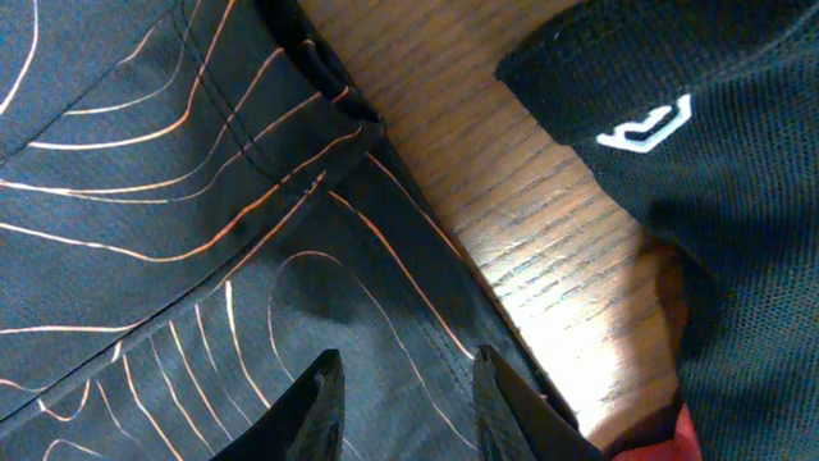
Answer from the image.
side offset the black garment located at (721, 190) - 6 centimeters to the right
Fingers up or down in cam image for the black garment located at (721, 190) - Up
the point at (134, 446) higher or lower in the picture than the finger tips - Lower
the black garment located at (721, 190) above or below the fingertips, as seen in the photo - Above
